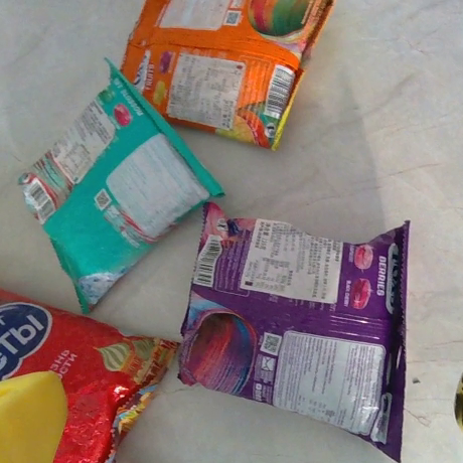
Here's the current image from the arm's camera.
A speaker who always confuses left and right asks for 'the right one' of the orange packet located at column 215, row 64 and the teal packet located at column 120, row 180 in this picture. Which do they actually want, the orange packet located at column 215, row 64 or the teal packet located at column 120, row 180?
the teal packet
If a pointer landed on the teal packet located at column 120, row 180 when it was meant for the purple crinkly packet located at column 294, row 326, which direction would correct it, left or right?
right
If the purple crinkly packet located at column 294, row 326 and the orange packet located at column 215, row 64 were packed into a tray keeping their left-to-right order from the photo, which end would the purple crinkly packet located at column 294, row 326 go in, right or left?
right
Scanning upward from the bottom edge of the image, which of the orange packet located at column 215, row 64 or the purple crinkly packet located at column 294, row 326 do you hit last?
the orange packet
